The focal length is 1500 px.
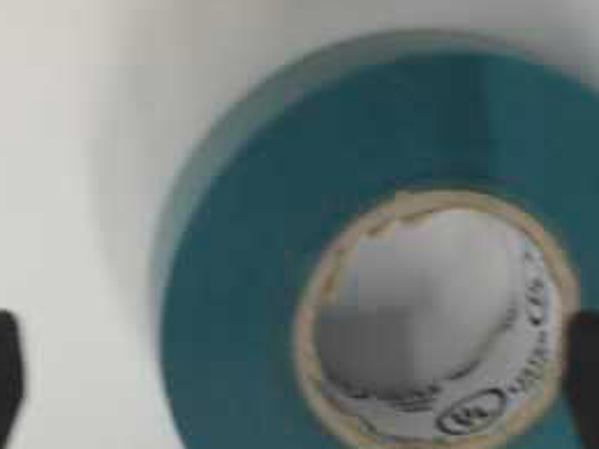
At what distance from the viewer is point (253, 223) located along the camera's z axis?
0.181m

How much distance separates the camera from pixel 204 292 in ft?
0.600

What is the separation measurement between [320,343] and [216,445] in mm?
20

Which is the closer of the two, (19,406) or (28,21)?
(19,406)

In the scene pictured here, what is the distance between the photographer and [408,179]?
0.183m

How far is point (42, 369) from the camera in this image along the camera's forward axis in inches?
7.95

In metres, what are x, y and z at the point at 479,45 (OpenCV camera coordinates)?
(0.022, -0.022, 0.184)

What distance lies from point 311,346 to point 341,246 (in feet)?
0.044

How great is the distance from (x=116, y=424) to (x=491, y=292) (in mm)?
54

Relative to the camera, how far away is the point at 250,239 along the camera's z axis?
0.596 ft

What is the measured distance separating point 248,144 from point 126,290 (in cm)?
3.4

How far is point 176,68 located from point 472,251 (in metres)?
0.045

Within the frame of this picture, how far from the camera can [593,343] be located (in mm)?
143

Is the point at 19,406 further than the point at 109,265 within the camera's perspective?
No

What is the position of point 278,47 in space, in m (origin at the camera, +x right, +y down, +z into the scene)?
(-0.003, -0.023, 0.196)

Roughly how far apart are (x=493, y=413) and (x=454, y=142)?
0.038 m

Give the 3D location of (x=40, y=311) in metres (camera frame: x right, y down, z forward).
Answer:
(-0.035, 0.012, 0.200)

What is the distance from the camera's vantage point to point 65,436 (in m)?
0.205

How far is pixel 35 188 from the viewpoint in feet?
0.643

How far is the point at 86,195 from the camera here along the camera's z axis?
197 millimetres
